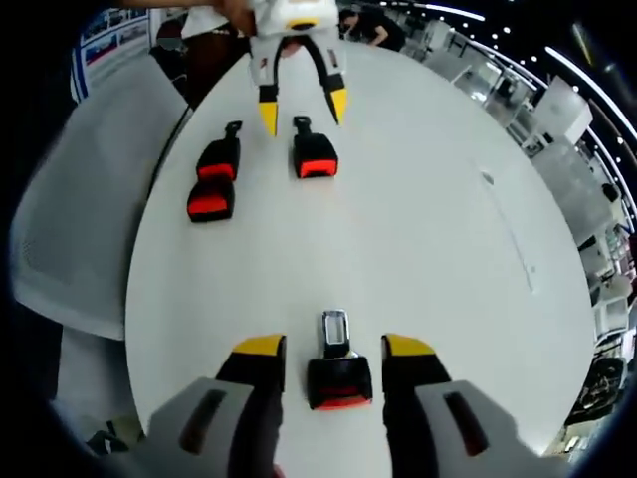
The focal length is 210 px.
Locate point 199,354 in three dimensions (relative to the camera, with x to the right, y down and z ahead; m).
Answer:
(-0.114, 0.099, 0.146)

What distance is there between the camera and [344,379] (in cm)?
13.1

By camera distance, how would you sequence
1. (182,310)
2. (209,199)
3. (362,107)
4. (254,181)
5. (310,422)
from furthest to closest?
(362,107), (254,181), (209,199), (182,310), (310,422)

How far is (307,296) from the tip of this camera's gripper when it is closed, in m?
0.066

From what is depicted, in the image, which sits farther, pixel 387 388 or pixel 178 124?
pixel 178 124

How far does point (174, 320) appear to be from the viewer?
15.4 cm

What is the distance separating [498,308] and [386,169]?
25.3cm

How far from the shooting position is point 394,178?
0.273m

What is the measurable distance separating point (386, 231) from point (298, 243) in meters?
0.099

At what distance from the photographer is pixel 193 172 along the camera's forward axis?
23.6cm

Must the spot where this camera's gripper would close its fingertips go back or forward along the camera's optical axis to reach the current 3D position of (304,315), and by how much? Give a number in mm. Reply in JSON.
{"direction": "forward", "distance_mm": 52}

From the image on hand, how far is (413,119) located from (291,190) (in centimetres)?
35.8

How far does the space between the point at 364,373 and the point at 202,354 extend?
5.53 inches

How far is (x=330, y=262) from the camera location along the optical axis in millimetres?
205

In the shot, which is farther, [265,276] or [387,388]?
[265,276]

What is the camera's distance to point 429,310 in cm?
19.3

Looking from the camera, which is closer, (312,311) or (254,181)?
(312,311)

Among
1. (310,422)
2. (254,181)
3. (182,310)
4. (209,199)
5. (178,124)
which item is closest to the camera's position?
(310,422)

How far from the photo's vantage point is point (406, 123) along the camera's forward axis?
1.200ft

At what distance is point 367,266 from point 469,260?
0.484 feet

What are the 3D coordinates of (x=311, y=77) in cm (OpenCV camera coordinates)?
(-4.0, -45.2, 43.8)

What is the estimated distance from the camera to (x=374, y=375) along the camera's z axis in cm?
15.9

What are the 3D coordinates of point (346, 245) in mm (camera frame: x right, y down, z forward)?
(22, 2, 215)

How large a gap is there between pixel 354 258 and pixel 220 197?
0.150 meters

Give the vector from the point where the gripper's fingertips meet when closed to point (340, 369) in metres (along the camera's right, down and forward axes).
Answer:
(0.007, 0.032, 0.011)

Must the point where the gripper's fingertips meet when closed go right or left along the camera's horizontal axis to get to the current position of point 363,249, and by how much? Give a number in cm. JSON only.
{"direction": "right", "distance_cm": 3.6}

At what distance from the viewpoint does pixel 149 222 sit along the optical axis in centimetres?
19.4
